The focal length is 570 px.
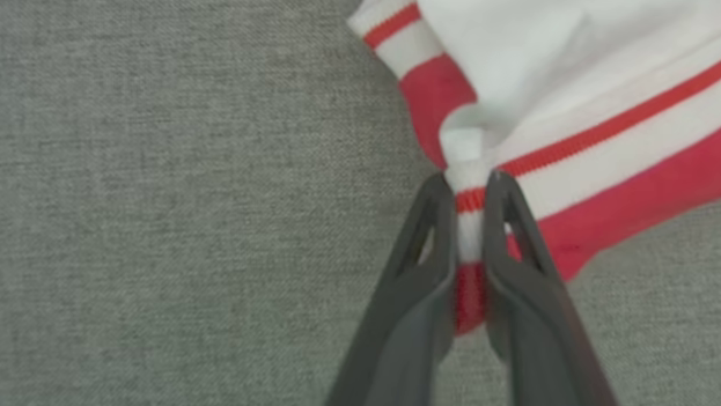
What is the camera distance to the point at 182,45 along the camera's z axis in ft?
0.467

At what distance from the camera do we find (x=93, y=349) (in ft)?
0.472

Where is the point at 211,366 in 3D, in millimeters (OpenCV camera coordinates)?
(-34, 38, 143)

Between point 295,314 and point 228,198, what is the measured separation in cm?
3.2

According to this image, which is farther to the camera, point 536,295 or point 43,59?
point 43,59

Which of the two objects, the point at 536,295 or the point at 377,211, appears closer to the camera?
the point at 536,295

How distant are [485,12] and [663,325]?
0.092 meters

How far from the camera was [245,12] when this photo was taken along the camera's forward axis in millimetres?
142

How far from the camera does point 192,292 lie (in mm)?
142

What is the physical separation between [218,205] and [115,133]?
0.098 feet

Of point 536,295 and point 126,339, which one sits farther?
point 126,339

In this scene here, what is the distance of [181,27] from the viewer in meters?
0.143

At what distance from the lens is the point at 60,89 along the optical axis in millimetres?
144

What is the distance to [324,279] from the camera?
0.141 m

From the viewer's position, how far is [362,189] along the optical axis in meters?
0.140

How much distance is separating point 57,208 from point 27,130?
0.020 m

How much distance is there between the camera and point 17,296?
0.473ft

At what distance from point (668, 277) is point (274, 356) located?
100 millimetres

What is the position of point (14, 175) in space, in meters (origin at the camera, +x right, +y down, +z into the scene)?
(-0.080, -0.007, 0.144)

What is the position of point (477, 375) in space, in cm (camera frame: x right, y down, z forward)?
(2.9, 4.2, 14.0)

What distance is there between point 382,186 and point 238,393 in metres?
0.059
